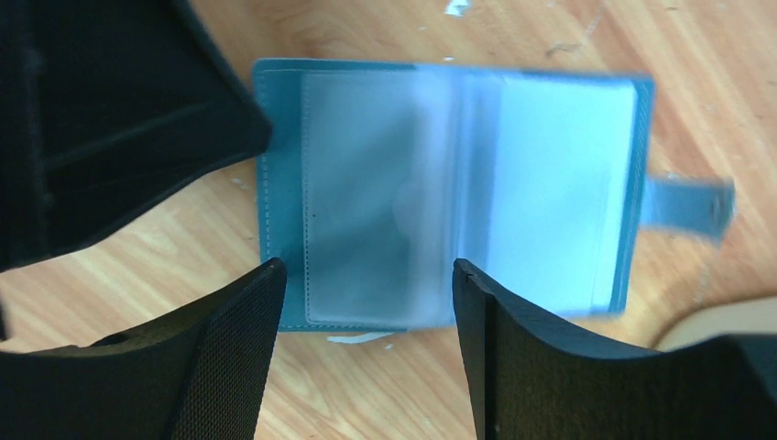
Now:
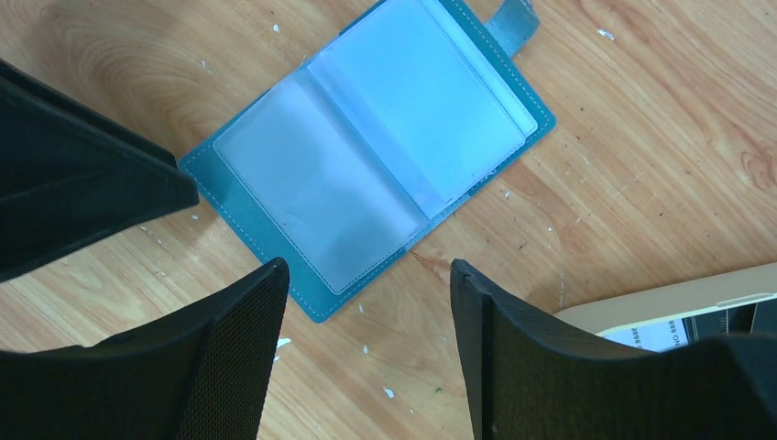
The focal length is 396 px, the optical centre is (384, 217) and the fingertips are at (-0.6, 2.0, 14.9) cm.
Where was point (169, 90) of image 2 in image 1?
out of view
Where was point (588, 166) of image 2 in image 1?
[761, 151]
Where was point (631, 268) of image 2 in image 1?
[772, 267]
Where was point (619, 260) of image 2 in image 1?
[764, 258]
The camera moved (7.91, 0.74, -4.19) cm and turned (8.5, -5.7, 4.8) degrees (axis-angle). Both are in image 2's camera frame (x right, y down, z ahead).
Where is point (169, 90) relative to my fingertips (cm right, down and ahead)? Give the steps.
In image 1: out of view, so can't triangulate
Estimated depth ~ 19.3 cm
Right of the camera ~ -10.6 cm
Down from the camera ~ -6.3 cm
Offset = (right, down, depth) - fingertips = (-10.6, -6.3, 19.3) - (-0.6, 2.0, 14.9) = (-10.0, -8.3, 4.4) cm
Between the fingers? no
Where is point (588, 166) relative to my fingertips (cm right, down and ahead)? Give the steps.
In image 1: (761, 151)
Lens distortion: small
Corrected for the turn = (761, 151) rotated by (-8.5, 5.7, -4.8) degrees = (830, 171)
Parallax in x = 830 - 588 = 242 px
Pixels from centre = 830 - 384 = 446 px
Depth = (focal length * move right - pixels from centre * move ahead) / parallax = (396 * 7.91 - 446 * (-4.19)) / 242 = (3132.36 - (-1868.74)) / 242 = 5001.1 / 242 = 20.7 cm
Right of the camera = (x - centre x) * depth / focal length = (588 - 384) * 20.7 / 396 = 10.7 cm
Down from the camera = (y - centre y) * depth / focal length = (166 - 217) * 20.7 / 396 = -2.7 cm
Offset = (right, down, depth) - fingertips = (10.7, -2.7, 20.7) - (-0.6, 2.0, 14.9) = (11.3, -4.7, 5.8) cm
Between the fingers? no
